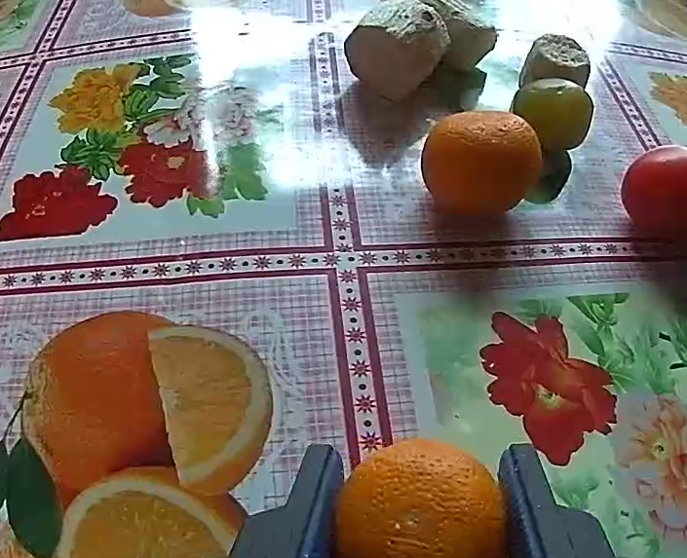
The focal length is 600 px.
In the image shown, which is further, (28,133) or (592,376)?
(28,133)

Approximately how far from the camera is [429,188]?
0.553 ft

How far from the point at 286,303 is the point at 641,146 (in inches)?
5.91

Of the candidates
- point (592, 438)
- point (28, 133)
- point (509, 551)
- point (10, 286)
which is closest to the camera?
point (509, 551)

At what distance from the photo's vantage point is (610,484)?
0.13 m

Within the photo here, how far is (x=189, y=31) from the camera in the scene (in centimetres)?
23.3

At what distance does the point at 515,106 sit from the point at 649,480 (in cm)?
12.9

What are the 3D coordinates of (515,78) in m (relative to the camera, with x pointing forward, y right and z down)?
(0.226, 0.068, -0.082)

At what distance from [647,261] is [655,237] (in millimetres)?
12

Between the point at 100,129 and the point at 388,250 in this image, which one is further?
the point at 100,129

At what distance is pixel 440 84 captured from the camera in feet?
0.72

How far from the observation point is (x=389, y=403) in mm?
141

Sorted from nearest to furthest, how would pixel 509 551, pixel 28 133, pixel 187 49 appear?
pixel 509 551 → pixel 28 133 → pixel 187 49

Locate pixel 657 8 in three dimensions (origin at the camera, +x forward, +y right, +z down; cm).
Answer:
(27.9, 17.0, -15.6)

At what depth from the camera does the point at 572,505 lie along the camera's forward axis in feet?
0.41

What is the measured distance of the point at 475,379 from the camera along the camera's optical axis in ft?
0.48

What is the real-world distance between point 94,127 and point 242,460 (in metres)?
0.13

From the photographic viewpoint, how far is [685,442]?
0.14 metres

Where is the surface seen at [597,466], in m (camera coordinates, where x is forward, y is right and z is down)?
(0.131, 0.061, 0.046)

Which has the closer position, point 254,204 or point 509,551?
point 509,551

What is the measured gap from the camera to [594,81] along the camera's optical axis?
231 millimetres

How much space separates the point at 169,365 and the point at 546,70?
157mm

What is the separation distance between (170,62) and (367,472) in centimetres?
18.2
